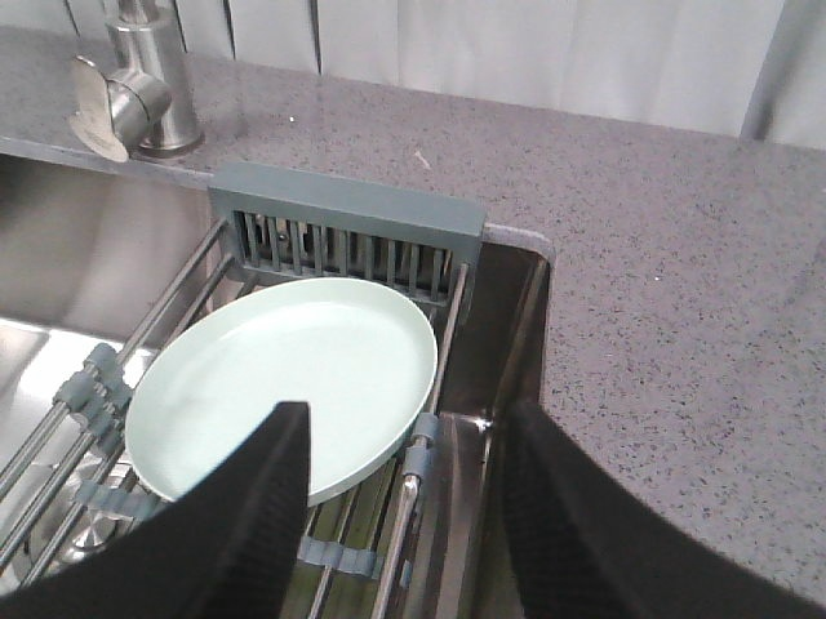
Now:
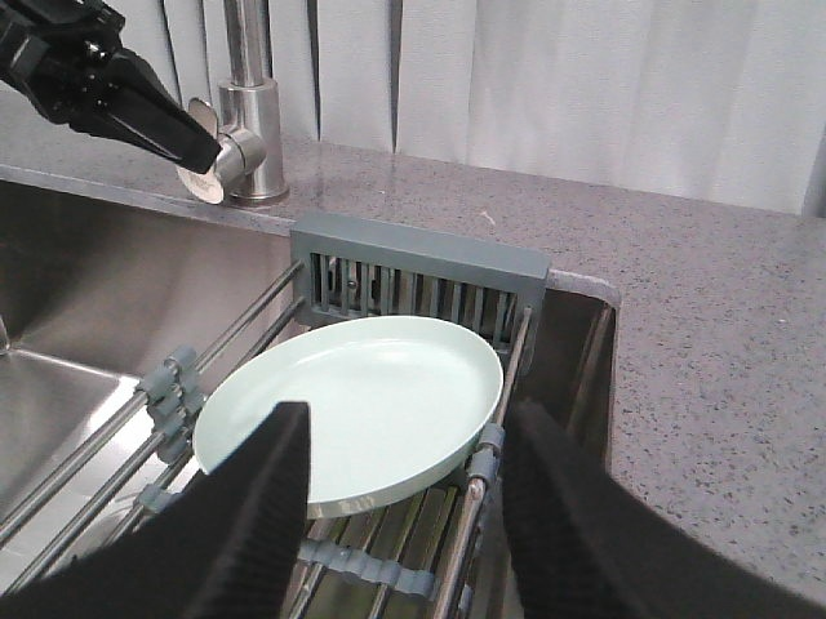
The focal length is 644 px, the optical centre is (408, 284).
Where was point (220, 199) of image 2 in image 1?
[125, 158]
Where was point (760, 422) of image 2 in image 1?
[683, 393]
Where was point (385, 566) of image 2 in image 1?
[328, 548]
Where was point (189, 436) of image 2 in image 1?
[121, 428]
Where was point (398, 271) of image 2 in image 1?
[329, 228]
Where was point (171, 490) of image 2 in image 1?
[108, 484]
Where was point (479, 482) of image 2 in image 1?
[413, 479]
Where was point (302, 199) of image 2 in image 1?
[219, 144]
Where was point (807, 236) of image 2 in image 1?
[743, 164]
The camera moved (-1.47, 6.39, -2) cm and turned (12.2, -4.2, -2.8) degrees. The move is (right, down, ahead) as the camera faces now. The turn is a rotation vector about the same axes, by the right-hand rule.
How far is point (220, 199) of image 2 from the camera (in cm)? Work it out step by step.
Same point in image 1: (125, 158)
Lens distortion: small
Corrected for the turn = (125, 158) rotated by (-12.2, 4.2, 2.8) degrees = (188, 286)
Parallax in y = 286 − 199 = 87 px
Pixels from centre = 286 − 284 = 2 px
Depth = (focal length × move down − pixels from centre × move ahead) / parallax = (644 × 6.39 − 2 × (-2)) / 87 = (4115.16 − (-4)) / 87 = 4119.16 / 87 = 47.3 cm
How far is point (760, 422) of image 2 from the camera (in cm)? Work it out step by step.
Same point in image 1: (683, 393)
Lens distortion: small
Corrected for the turn = (683, 393) rotated by (-12.2, 4.2, 2.8) degrees = (752, 565)
Parallax in y = 565 − 422 = 143 px
Pixels from centre = 565 − 284 = 281 px
Depth = (focal length × move down − pixels from centre × move ahead) / parallax = (644 × 6.39 − 281 × (-2)) / 143 = (4115.16 − (-562)) / 143 = 4677.16 / 143 = 32.7 cm
